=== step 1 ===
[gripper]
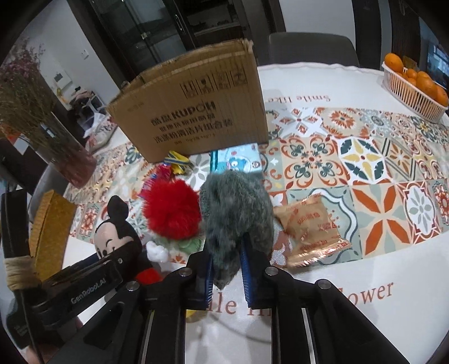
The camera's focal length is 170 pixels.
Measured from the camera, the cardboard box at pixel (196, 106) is 0.218 m away.
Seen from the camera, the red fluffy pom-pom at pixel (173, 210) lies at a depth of 0.178 m.
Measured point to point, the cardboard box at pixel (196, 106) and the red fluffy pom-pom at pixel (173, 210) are 0.139 m apart.
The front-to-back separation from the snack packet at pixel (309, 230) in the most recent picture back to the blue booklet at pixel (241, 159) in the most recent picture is 0.079 m.
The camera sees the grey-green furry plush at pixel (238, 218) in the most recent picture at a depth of 0.110 m.
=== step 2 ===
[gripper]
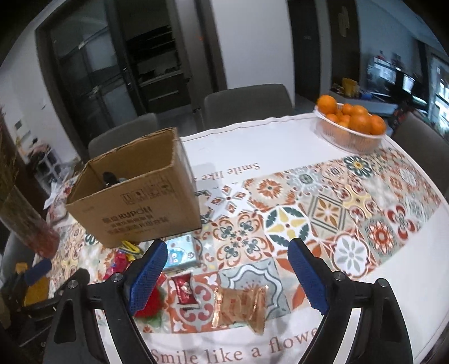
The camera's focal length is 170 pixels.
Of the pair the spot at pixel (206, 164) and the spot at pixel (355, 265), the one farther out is the spot at pixel (206, 164).
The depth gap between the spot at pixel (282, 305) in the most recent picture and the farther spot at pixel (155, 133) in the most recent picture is 0.127 m.
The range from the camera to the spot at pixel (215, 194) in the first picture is 0.118 m.
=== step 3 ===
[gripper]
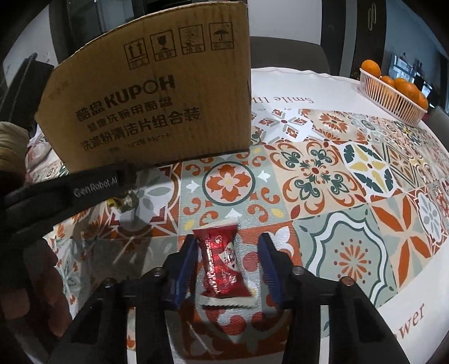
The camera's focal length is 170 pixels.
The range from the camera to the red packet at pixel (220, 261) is 0.099 m.
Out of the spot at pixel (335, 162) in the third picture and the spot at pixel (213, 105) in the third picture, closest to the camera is the spot at pixel (213, 105) in the third picture.
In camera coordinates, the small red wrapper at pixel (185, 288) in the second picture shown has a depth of 0.222 m.
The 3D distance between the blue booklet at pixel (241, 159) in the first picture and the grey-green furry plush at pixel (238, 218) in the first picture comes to 0.132 m.
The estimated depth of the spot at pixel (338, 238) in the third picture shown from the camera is 0.116 m.
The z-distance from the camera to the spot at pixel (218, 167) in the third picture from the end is 0.236 m.
